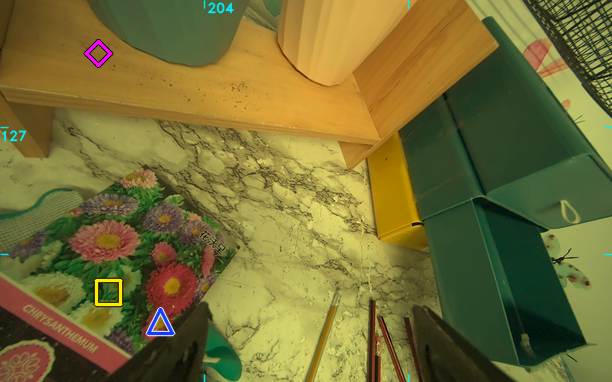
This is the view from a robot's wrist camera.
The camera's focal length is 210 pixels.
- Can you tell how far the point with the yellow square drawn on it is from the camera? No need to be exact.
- About 147 millimetres from the camera.
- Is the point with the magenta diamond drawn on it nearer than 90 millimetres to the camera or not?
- No.
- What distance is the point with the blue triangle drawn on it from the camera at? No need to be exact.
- That's 157 millimetres.
